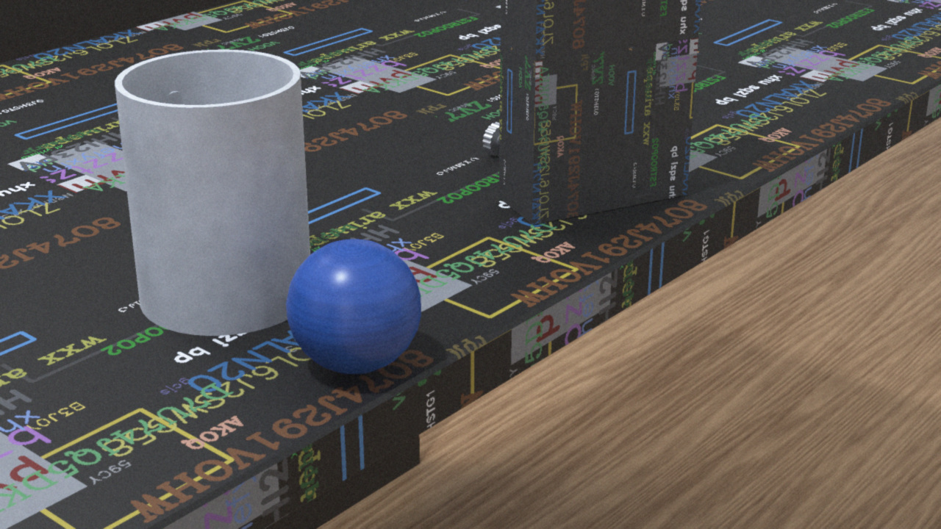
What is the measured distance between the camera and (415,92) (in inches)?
36.80

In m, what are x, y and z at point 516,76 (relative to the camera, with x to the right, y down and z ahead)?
(0.023, -0.096, 0.726)

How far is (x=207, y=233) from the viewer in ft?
2.010

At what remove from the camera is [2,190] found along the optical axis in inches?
30.92

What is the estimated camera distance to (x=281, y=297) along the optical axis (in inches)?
25.24

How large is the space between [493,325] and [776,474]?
1.274 m

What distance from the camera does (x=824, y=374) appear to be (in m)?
2.065

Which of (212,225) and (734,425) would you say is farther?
(734,425)

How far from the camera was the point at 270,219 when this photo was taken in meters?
0.622

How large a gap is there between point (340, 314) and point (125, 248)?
0.193 meters

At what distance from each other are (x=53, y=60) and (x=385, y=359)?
51.8cm

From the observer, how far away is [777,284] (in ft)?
7.636

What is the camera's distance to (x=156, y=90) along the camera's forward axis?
651mm

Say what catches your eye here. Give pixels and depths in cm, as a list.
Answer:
- mug (215, 187): 60.4 cm

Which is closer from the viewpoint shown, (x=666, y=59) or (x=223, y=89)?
(x=223, y=89)

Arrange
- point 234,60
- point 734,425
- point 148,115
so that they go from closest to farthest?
point 148,115 → point 234,60 → point 734,425

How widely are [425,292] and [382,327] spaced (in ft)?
0.328

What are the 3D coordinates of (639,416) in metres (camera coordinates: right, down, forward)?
(0.234, 0.210, 1.962)
